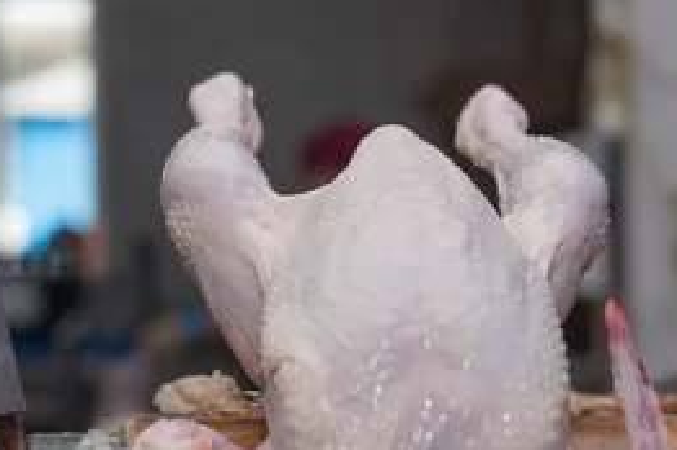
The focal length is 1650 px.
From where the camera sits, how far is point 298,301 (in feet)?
3.51

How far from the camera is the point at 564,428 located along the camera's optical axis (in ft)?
3.37

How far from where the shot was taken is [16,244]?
1009cm

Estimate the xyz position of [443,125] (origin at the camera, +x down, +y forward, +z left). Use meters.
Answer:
(-0.40, 6.71, -0.43)

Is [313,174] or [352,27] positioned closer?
[313,174]

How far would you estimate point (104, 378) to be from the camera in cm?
675

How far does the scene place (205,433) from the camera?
1076 millimetres

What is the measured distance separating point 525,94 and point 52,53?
4273mm

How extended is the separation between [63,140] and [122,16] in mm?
854

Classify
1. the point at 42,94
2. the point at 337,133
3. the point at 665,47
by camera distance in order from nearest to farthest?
1. the point at 665,47
2. the point at 337,133
3. the point at 42,94

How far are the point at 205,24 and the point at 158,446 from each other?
374 inches

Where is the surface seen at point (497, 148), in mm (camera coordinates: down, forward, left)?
(-63, 1369, -132)

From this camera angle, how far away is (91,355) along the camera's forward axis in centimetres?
828

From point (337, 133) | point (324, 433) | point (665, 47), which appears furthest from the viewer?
point (337, 133)

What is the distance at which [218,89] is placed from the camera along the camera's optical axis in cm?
135

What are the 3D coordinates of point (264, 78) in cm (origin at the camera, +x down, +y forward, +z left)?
(-91, 1043, 46)

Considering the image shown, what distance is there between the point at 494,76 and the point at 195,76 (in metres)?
3.55

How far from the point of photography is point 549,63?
7419 millimetres

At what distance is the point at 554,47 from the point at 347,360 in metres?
9.61

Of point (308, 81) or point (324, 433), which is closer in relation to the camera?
point (324, 433)

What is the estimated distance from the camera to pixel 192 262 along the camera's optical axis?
1.22 metres

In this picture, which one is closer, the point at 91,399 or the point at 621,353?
the point at 621,353

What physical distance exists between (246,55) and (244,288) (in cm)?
937
